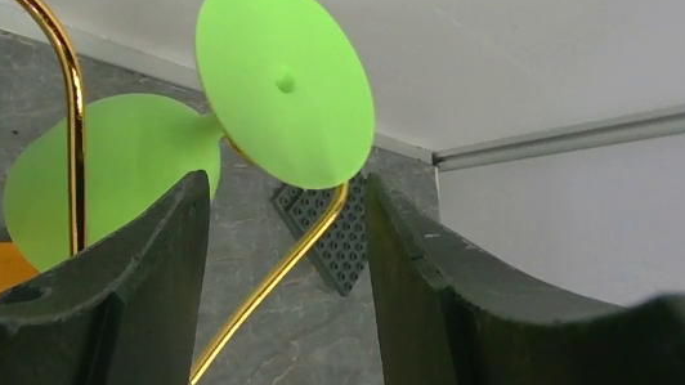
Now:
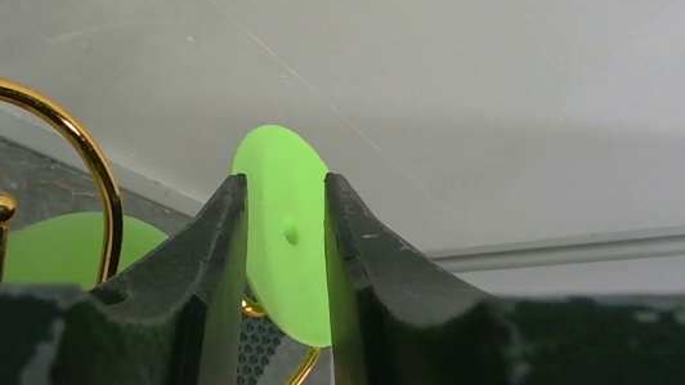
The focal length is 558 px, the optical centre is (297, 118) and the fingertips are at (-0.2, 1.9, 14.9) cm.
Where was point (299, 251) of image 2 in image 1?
[296, 97]
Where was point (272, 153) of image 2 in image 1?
out of view
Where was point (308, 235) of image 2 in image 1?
[312, 88]
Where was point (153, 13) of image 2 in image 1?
out of view
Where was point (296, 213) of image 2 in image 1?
[292, 62]
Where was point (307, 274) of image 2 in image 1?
[312, 117]
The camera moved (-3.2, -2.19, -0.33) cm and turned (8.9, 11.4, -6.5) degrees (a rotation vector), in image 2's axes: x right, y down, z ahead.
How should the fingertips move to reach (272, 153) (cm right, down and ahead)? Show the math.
In image 1: out of view, so can't triangulate
Depth by eye: about 17.5 cm
Right of the camera = (x - centre x) * depth / focal length = (272 - 297) * 17.5 / 558 = -0.8 cm
Down from the camera = (y - centre y) * depth / focal length = (153 - 118) * 17.5 / 558 = 1.1 cm
Offset = (right, down, depth) - fingertips = (-0.8, 1.1, 17.5) - (-0.2, 1.9, 14.9) = (-0.6, -0.8, 2.6) cm
Would the fingertips close on that exact spot? no
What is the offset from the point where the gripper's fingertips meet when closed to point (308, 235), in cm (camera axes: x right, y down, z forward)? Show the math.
In image 1: (312, 88)
Lens distortion: small
Corrected for the turn = (312, 88) rotated by (-8.9, -11.4, 6.5) degrees = (198, 171)
Disparity in x = 198 - 308 = -110 px
Pixels from centre = 198 - 297 = -99 px
Depth = (focal length * move right - pixels from centre * move ahead) / disparity = (558 * (-3.2) - (-99) * (-0.33)) / (-110) = (-1785.6 - 32.67) / (-110) = -1818.27 / (-110) = 16.5 cm
Right of the camera = (x - centre x) * depth / focal length = (308 - 297) * 16.5 / 558 = 0.3 cm
Down from the camera = (y - centre y) * depth / focal length = (235 - 118) * 16.5 / 558 = 3.5 cm
Offset = (right, down, depth) - fingertips = (0.3, 3.5, 16.5) - (-0.2, 1.9, 14.9) = (0.5, 1.6, 1.6) cm
Would the fingertips close on that exact spot? no
